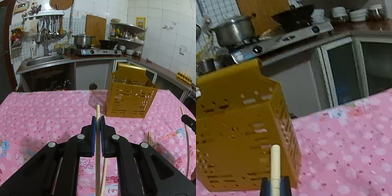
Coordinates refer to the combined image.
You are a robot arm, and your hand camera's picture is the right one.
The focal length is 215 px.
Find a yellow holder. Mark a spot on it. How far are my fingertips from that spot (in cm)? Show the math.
Where the fingertips would meet: pixel (275, 186), depth ≈ 12.9 cm
Yellow holder: pixel (235, 142), depth ≈ 26.5 cm
Forward = object depth - fingertip depth = 26.5 - 12.9 = 13.6 cm
Right of the fingertips ≈ -4.9 cm
Down from the fingertips ≈ -1.7 cm
Straight-line distance = √(forward² + right² + down²) = √(13.6² + (-4.9)² + (-1.7)²) = 14.6 cm
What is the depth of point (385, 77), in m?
1.245
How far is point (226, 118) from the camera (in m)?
0.249
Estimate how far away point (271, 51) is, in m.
1.168
